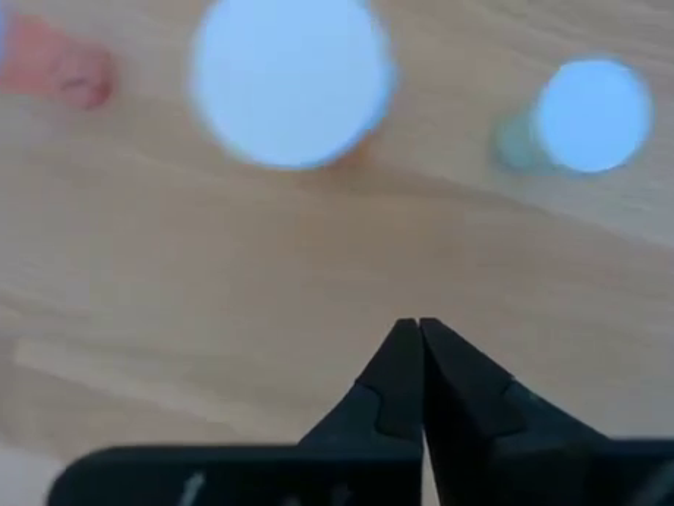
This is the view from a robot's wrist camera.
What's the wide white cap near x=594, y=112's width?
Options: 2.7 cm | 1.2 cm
2.7 cm
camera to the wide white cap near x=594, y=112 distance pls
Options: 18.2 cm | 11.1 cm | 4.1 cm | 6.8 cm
11.1 cm
